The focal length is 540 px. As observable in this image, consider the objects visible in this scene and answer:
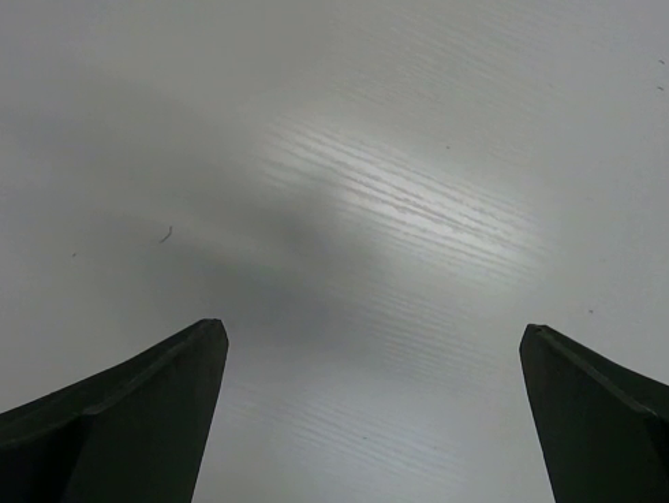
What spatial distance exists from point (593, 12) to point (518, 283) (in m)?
0.158

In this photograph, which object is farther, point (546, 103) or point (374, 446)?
point (374, 446)

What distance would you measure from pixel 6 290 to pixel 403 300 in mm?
216

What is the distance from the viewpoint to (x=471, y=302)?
30.8 centimetres

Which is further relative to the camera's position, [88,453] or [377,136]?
[377,136]

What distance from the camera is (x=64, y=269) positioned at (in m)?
0.300

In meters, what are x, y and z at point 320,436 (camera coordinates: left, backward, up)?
(0.008, -0.316, -0.109)

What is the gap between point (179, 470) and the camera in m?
0.119

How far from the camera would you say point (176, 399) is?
0.386 ft

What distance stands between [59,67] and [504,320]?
0.277 metres

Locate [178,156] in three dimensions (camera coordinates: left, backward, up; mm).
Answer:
(83, -294, 50)

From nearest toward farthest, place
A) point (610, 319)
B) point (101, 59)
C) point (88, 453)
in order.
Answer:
point (88, 453) < point (101, 59) < point (610, 319)

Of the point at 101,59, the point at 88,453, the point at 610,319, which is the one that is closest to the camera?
the point at 88,453

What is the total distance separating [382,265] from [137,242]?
0.134 meters

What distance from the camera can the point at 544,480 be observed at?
0.324 meters

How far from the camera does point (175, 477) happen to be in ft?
0.384

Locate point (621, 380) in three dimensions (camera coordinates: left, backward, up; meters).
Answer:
(-0.053, -0.095, -0.024)

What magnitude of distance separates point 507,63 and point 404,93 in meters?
0.060

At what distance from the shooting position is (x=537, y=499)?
325 millimetres

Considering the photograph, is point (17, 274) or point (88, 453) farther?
point (17, 274)

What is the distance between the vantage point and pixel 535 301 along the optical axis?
30.9 centimetres

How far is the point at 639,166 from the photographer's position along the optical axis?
30.0 cm

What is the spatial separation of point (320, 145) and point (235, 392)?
5.80 inches
